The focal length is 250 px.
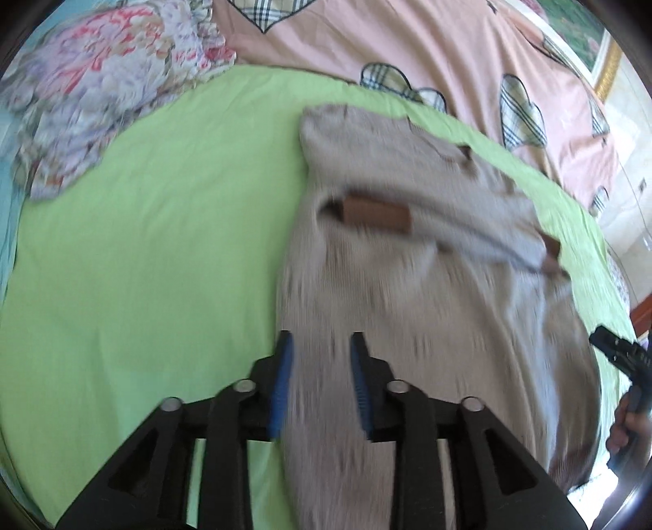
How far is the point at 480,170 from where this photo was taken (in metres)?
0.336

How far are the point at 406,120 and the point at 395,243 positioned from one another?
0.268m

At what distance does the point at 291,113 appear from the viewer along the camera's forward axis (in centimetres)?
29.5

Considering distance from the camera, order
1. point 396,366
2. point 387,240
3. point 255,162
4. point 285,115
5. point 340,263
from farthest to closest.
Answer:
point 285,115
point 255,162
point 387,240
point 340,263
point 396,366

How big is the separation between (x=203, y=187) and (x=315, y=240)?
4.75 inches

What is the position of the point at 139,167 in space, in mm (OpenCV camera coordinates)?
(-198, -116, 203)

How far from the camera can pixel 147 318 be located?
0.446 feet

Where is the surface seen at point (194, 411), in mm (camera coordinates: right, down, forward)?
(-42, 46, 67)

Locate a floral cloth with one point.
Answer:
[102, 94]

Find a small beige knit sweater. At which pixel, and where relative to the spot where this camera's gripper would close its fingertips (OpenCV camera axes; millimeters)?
(428,285), offset (93, -24, 73)

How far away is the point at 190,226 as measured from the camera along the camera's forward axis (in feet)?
0.599

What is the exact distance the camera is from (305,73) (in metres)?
0.361

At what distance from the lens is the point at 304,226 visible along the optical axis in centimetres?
19.6

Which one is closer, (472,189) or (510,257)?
(510,257)

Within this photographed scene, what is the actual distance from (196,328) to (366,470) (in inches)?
5.43

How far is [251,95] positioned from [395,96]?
278 mm

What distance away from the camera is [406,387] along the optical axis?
0.246 feet

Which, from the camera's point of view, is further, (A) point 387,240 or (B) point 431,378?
(A) point 387,240

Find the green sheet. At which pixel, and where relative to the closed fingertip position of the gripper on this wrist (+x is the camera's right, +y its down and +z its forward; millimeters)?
(143, 245), offset (-142, -57, 32)

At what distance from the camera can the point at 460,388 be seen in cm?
15.7
